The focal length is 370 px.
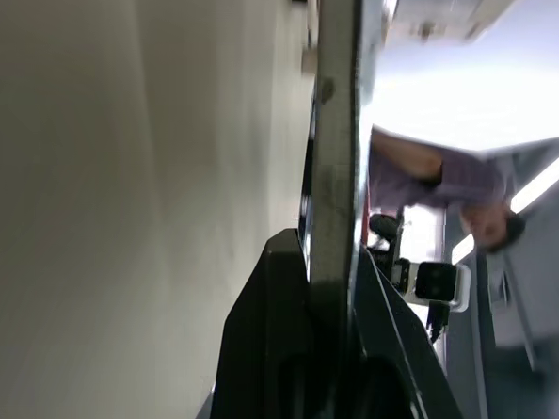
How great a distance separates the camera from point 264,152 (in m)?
0.28

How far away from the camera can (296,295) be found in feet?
0.22

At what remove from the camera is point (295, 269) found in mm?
73

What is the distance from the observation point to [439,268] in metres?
0.39

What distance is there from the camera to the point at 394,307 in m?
0.07

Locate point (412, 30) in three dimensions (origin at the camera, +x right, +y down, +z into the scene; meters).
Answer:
(0.145, -0.196, 0.403)

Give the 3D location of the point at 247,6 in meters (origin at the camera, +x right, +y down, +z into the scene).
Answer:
(-0.017, -0.112, 0.202)

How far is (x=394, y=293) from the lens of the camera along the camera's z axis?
7.2 centimetres

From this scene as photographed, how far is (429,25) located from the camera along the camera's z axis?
395 millimetres

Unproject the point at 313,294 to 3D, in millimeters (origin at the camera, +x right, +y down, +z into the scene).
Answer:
(6, 14, 63)

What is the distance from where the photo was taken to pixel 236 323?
2.56 inches

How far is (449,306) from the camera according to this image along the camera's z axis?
0.38 meters
